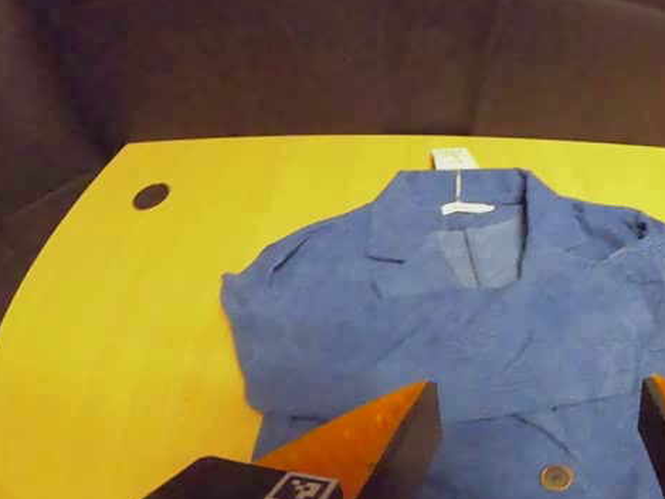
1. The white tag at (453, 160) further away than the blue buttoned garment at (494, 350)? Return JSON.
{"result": true}
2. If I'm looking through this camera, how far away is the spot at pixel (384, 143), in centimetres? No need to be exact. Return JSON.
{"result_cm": 61}
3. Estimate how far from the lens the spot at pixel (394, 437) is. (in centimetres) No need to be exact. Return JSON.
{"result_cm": 11}
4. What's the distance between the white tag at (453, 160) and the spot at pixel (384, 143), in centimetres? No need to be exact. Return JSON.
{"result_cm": 11}
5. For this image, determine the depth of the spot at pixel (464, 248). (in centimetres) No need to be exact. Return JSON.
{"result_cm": 43}
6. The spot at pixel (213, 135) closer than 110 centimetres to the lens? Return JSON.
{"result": true}
